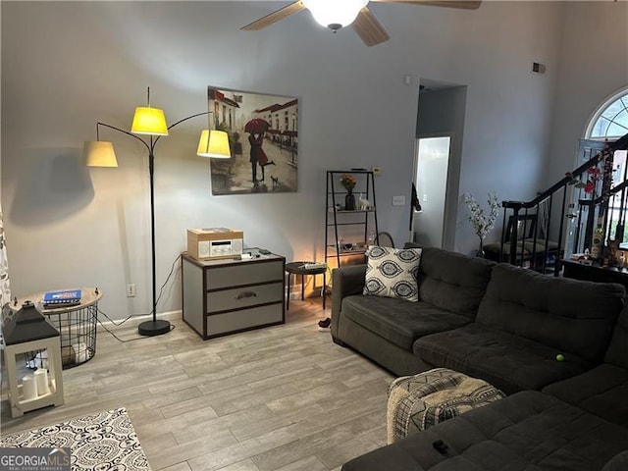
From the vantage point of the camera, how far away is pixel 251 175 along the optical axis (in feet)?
14.4

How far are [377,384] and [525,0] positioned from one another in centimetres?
599

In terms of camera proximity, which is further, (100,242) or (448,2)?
(100,242)

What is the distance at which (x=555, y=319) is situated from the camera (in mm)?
2590

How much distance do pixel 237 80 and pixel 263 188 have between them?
1.07 m

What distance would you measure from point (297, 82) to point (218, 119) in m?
0.98

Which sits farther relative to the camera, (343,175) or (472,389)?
(343,175)

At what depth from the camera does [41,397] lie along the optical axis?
255 centimetres

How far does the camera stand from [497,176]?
6.50 metres

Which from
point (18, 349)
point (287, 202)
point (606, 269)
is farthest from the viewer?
point (287, 202)

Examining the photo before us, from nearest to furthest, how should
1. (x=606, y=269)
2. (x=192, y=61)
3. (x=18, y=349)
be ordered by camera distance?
(x=18, y=349) → (x=606, y=269) → (x=192, y=61)

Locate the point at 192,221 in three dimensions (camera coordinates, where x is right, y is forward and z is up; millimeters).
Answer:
(-1159, 4164, 136)

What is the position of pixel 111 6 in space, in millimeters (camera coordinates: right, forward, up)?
(-1654, 3555, 1871)

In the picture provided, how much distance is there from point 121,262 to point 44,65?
1681 millimetres

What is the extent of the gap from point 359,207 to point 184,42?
8.19 feet

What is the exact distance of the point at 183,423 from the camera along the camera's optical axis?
249cm

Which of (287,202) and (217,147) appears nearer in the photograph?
(217,147)

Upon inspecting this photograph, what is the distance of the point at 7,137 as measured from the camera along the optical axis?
10.8ft

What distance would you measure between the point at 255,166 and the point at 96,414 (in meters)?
2.64

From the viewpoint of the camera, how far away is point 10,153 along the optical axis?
332cm

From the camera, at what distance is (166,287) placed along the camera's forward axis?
4.12 m

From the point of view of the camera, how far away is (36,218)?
11.4ft

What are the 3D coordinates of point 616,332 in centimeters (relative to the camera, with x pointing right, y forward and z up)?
(165, 237, -53)
